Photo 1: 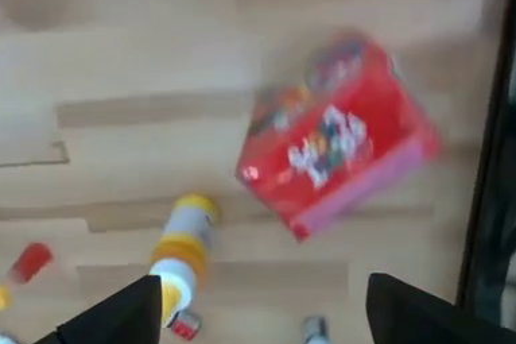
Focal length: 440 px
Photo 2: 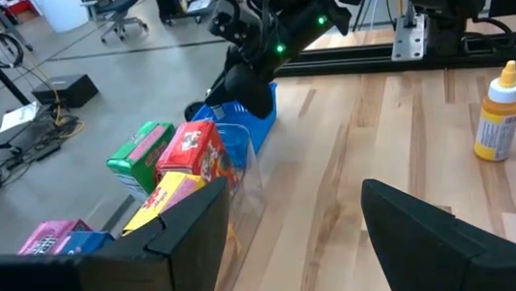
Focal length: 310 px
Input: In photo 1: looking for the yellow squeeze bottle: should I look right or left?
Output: left
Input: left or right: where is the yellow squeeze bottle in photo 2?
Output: right
